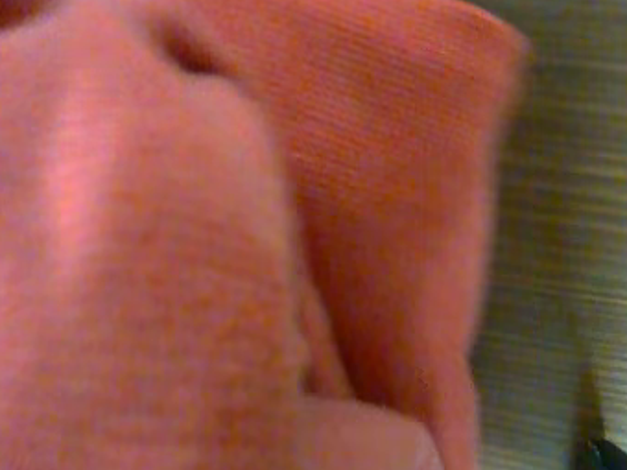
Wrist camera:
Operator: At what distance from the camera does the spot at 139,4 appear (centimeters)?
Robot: ~8.0 cm
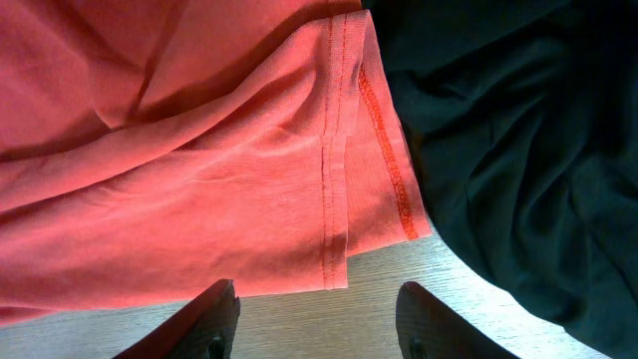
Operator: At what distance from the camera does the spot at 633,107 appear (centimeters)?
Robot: ~12.9 cm
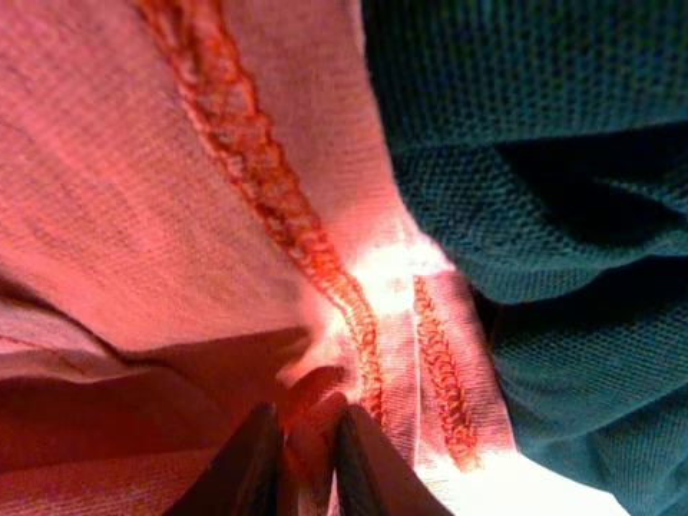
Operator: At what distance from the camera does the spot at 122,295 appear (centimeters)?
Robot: ~6.6 cm
